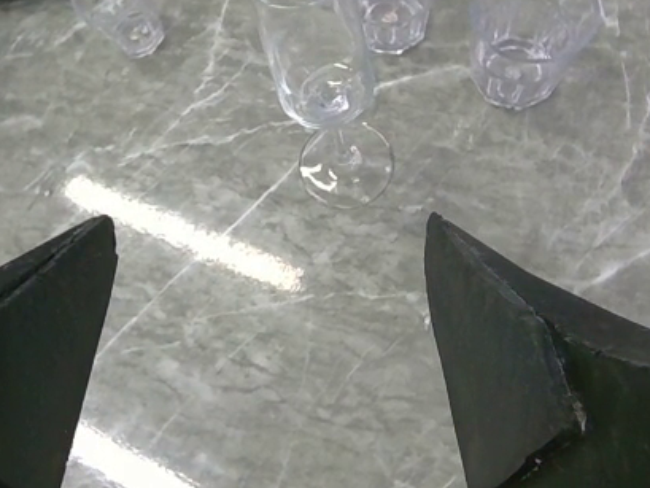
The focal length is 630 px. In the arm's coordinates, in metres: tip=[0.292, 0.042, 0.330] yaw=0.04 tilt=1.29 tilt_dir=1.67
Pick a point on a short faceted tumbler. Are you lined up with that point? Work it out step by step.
Short faceted tumbler: pixel (536, 10)
Going straight down, the gripper lands at: (365, 358)
Error right in the picture: about 0.152 m
Error up in the picture: about 0.270 m
Picture right, in the arm's axes = (cos(yaw), sin(yaw)) = (cos(0.04), sin(0.04)) = (0.999, 0.040)
Picture up, in the arm's axes = (-sin(yaw), cos(yaw)) = (-0.040, 0.999)
Move = error right * picture right + error up * picture up = 0.152 * (0.999, 0.040) + 0.270 * (-0.040, 0.999) = (0.141, 0.276) m
New position = tip + move = (0.292, 0.042) + (0.141, 0.276) = (0.433, 0.318) m
Distance to move = sqrt(0.141^2 + 0.276^2) = 0.310 m
Lined up (within 0.02 m)? 0.310 >= 0.02, so no
